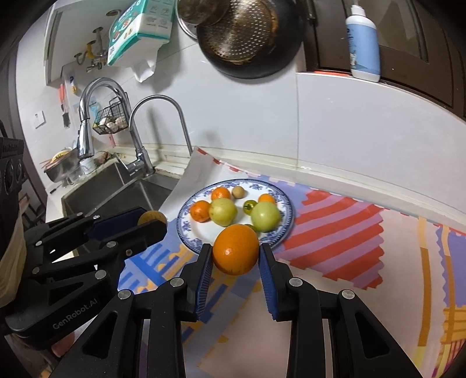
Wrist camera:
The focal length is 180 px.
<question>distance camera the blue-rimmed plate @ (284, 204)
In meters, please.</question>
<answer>roughly 0.332 m</answer>
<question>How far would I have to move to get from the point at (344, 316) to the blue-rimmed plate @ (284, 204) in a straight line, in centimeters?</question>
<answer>roughly 28.8 cm</answer>
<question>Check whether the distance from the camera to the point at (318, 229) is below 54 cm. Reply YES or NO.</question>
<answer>YES</answer>
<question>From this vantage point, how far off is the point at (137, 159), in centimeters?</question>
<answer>roughly 54.2 cm</answer>
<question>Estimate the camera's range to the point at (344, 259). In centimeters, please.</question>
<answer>roughly 22.8 cm</answer>
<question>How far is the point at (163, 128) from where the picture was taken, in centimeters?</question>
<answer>roughly 54.7 cm</answer>
